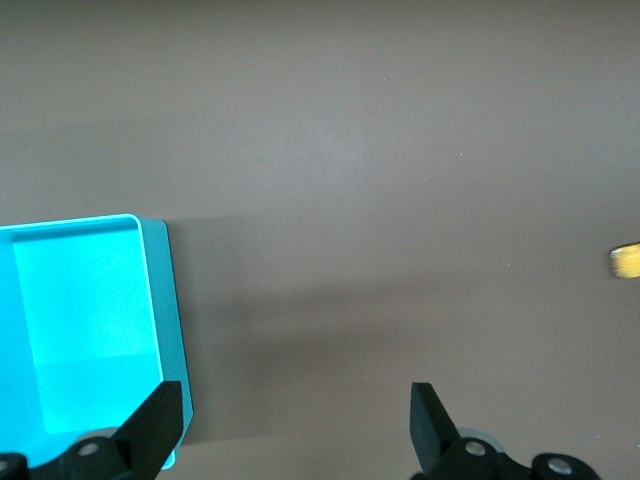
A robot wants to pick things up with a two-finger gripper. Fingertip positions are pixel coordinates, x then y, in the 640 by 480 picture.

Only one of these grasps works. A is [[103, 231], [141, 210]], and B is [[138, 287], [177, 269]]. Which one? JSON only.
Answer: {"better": "B", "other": "slips"}

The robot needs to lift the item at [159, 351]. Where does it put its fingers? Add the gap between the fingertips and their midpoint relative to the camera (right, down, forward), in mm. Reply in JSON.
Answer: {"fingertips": [[142, 298], [176, 284]], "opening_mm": 47, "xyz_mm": [-206, 59, 485]}

